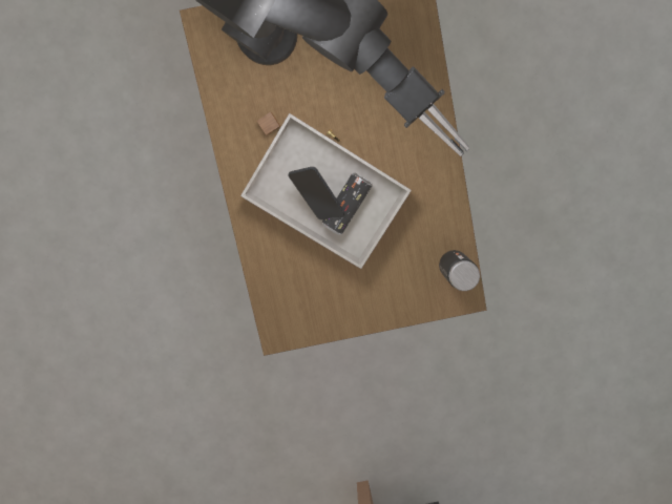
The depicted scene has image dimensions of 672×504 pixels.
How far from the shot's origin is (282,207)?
4.383 ft

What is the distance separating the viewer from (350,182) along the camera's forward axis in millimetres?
1283

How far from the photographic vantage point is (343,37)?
3.026ft

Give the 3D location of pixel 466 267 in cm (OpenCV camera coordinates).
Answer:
(27.4, 3.2, 123.8)

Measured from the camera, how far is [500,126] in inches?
82.97

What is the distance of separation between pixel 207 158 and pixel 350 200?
1000mm

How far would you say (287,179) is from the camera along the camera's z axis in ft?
4.344

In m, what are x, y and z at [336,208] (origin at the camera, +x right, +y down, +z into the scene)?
(0.001, -0.093, 1.265)

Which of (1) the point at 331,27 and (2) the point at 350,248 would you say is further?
(2) the point at 350,248

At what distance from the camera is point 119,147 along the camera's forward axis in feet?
6.943

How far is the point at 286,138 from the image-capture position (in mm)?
1307

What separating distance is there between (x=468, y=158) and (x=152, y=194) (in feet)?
3.751

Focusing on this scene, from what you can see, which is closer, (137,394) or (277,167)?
(277,167)

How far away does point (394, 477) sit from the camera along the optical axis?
2.366 m

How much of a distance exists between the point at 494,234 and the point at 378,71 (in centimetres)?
133.4

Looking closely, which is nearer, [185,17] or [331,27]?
[331,27]

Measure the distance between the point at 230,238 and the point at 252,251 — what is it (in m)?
0.846
